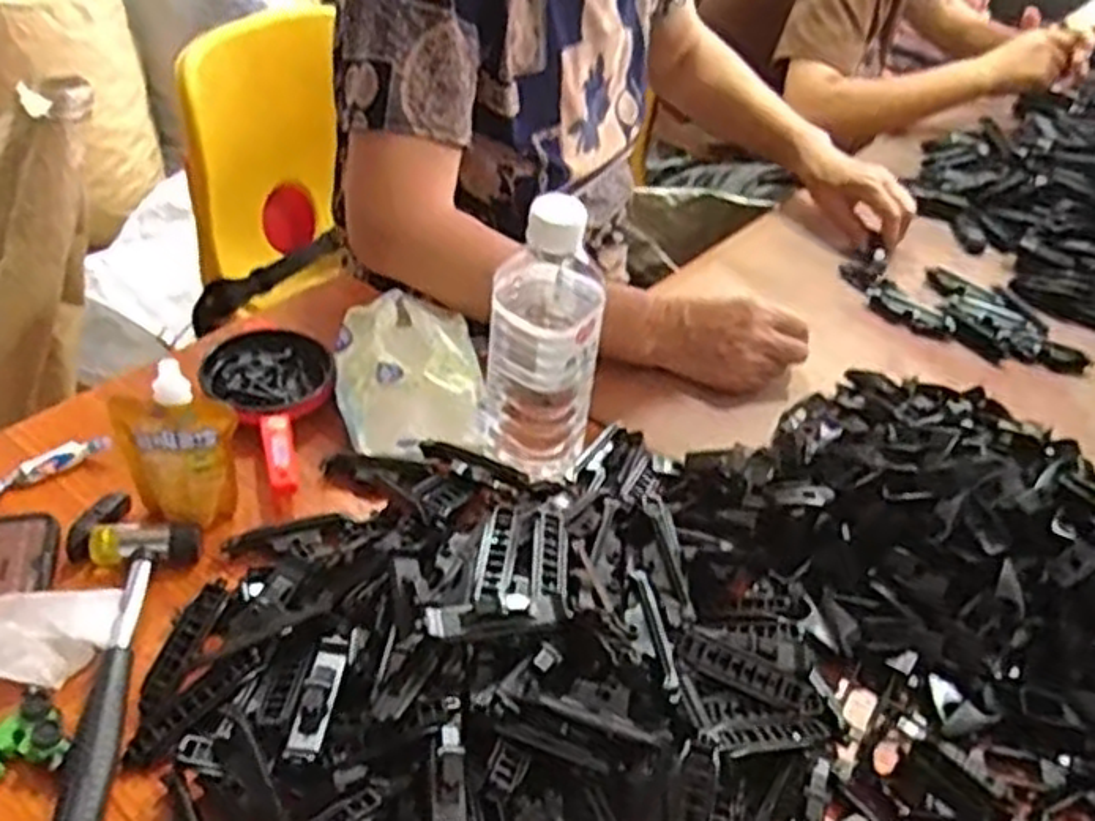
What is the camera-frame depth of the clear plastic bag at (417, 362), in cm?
67.7
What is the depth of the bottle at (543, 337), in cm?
59.1
